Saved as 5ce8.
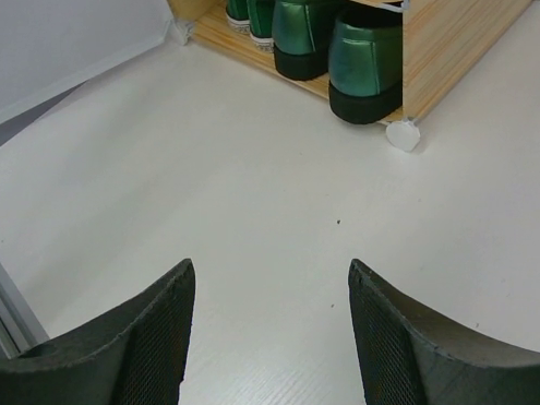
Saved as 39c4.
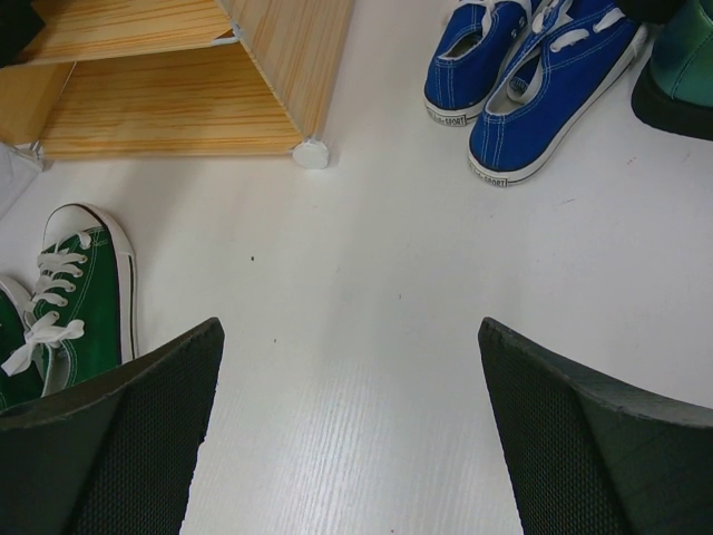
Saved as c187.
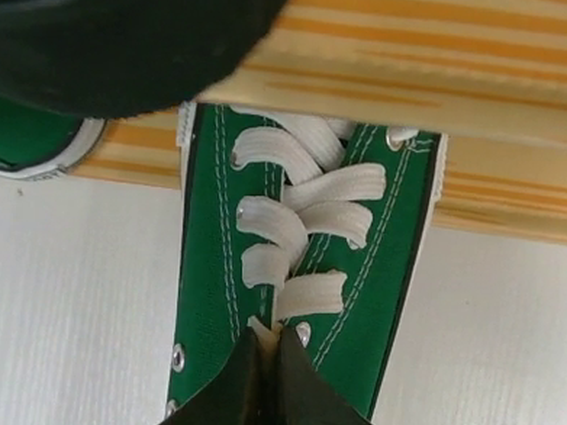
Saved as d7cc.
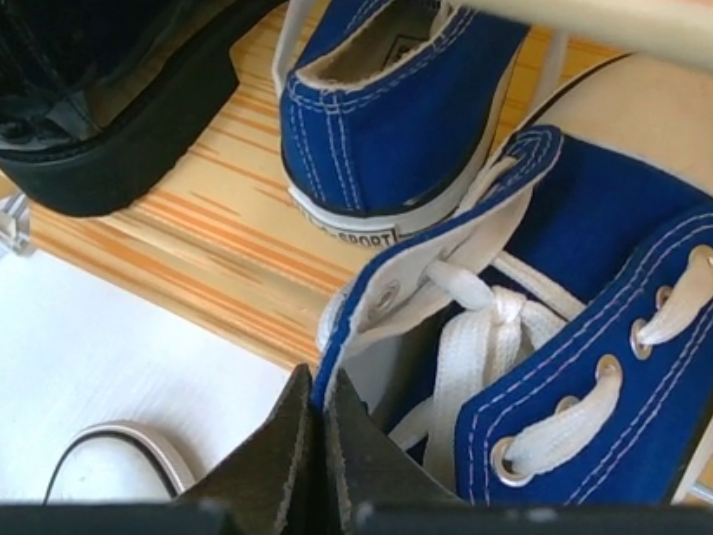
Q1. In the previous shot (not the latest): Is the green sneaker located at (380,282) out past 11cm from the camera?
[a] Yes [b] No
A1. a

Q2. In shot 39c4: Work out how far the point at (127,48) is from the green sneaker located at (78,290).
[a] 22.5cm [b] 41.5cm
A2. a

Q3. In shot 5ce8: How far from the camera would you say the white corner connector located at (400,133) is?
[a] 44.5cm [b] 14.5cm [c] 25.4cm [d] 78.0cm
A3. a

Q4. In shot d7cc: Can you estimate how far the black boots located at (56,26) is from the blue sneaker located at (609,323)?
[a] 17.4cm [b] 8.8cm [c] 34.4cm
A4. a

